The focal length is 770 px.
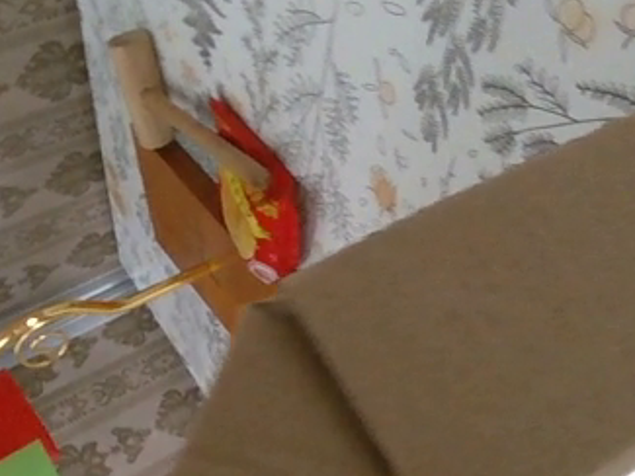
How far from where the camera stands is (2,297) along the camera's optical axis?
0.870 m

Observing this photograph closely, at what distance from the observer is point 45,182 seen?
771 mm

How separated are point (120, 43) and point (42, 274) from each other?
46.4 centimetres

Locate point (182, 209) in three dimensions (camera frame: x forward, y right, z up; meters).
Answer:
(0.537, -0.094, 0.019)

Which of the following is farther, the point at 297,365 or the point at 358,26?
the point at 358,26

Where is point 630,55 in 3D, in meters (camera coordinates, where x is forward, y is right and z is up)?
(0.205, 0.082, 0.047)

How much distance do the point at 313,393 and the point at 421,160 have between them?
223mm

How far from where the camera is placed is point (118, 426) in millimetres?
878

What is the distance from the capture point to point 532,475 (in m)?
0.085

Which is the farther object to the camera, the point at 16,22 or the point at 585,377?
the point at 16,22

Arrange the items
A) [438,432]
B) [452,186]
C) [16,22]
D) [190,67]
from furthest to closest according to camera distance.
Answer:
[16,22], [190,67], [452,186], [438,432]

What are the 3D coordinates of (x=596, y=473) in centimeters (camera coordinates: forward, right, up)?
(8.7, 3.3, -2.8)

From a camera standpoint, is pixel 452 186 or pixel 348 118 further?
pixel 348 118

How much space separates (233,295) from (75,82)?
29.5 cm

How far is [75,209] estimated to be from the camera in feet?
2.717

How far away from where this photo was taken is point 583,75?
0.220 metres

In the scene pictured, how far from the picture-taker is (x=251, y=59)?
394 millimetres

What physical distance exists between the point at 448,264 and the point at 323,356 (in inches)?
0.84

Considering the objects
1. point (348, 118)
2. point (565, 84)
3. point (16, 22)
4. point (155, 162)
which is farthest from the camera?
point (16, 22)

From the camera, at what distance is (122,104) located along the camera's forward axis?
2.057ft

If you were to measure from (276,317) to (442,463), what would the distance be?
28mm

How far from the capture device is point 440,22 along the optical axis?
10.33 inches

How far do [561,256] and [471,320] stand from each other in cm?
1.7
